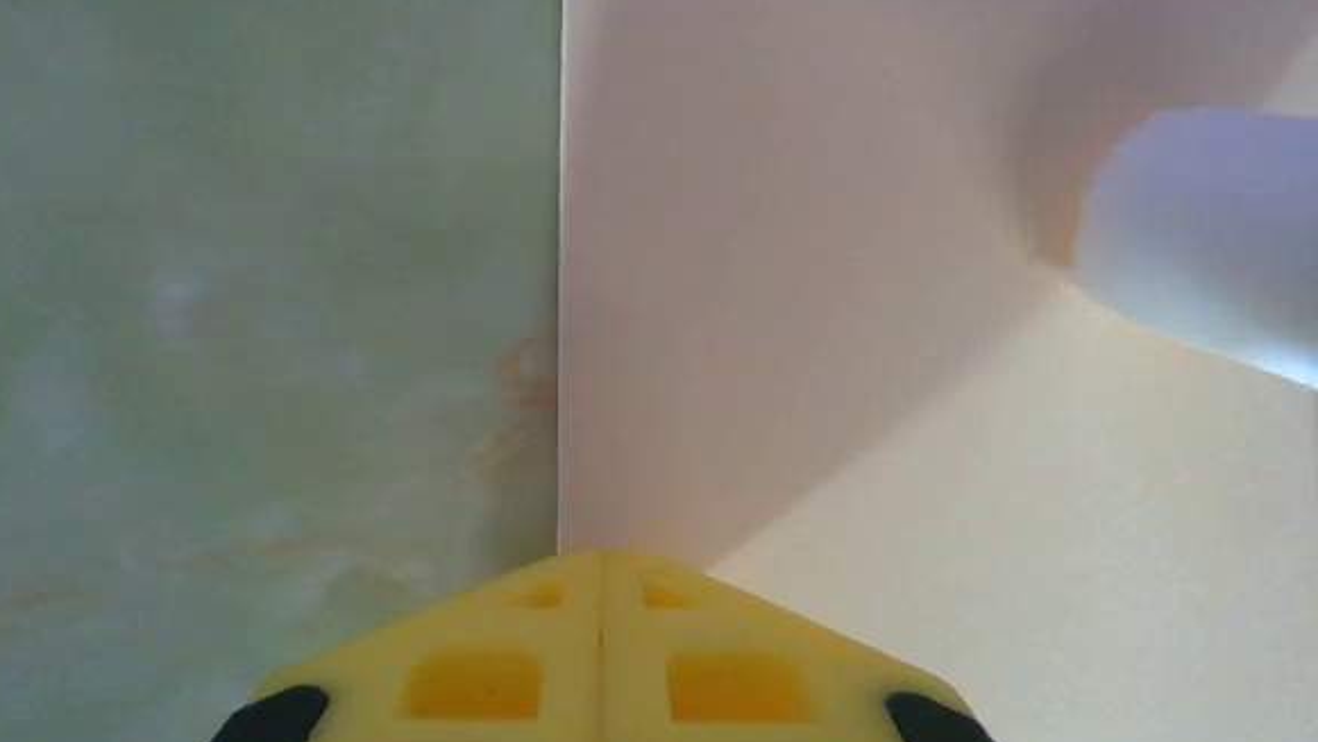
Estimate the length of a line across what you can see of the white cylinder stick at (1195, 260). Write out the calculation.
Physical span ≈ 2.5 cm
Edges: (1195, 110), (1195, 346)
Apparent span = 346 − 110 = 236 px
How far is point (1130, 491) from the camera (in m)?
0.114
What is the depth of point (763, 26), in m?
0.098
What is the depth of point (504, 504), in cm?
9.2
